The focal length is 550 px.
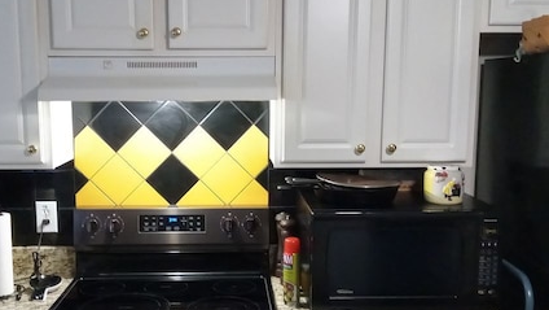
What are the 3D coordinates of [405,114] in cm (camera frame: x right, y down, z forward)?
(43, -13, 183)

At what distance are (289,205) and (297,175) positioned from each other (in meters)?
0.12

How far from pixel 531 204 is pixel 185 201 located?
121 cm

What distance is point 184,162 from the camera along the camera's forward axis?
2116mm

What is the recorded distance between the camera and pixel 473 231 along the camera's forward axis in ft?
5.77

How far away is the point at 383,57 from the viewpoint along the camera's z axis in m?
1.80

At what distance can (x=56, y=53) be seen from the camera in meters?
1.72

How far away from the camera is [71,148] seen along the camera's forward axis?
2.05 metres

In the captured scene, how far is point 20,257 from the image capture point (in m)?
2.05

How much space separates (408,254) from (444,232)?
0.43ft

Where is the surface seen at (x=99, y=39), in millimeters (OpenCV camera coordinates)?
(-553, -363, 1716)

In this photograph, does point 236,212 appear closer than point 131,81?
No

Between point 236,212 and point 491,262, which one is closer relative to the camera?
point 491,262

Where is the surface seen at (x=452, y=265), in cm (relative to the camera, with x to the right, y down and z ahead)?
(56, 35, 177)

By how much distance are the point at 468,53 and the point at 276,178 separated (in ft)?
2.63

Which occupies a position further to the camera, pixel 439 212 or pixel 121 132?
pixel 121 132

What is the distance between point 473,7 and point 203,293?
1.31 meters

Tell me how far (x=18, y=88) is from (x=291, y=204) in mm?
1054

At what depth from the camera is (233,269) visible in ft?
6.96

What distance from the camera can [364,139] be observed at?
1.83m

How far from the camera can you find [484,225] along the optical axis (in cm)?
176
